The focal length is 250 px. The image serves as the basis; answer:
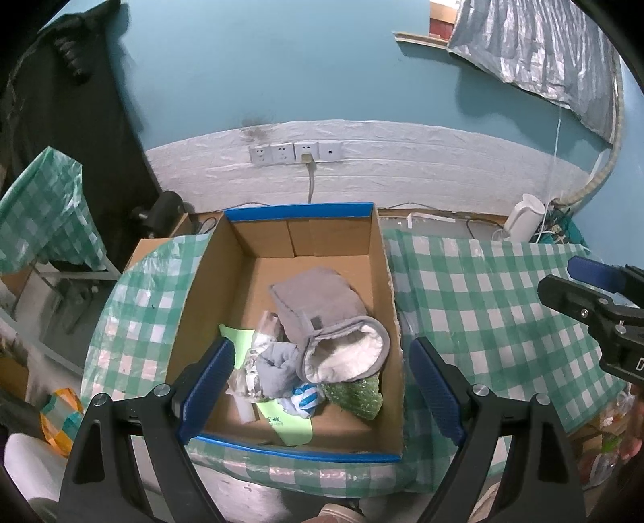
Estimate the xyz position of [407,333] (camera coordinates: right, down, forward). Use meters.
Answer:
(0.119, 0.085, 0.315)

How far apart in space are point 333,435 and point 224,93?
3.079 feet

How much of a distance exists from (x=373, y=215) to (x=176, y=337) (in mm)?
287

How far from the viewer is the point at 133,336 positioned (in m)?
0.35

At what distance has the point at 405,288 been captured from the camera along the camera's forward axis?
1.165 feet

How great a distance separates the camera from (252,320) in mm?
356

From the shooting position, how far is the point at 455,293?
355 mm

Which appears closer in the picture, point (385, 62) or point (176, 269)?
point (176, 269)

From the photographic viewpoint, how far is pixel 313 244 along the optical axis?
394 mm

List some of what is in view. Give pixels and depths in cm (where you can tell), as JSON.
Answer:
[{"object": "open cardboard box", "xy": [209, 257], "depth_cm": 31.0}, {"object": "light grey cloth", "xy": [278, 364], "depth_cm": 24.0}, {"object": "checked tablecloth", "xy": [483, 305], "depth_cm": 34.2}, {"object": "grey fleece-lined garment", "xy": [326, 317]}]

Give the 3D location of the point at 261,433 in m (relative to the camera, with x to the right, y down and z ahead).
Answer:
(-0.073, 0.203, 0.253)

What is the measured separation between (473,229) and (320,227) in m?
0.90

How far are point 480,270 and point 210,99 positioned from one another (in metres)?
0.93

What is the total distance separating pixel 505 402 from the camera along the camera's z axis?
0.185 feet

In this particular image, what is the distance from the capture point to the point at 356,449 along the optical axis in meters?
0.24

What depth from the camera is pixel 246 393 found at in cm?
24.8

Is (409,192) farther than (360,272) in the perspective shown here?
Yes

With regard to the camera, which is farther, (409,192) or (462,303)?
(409,192)
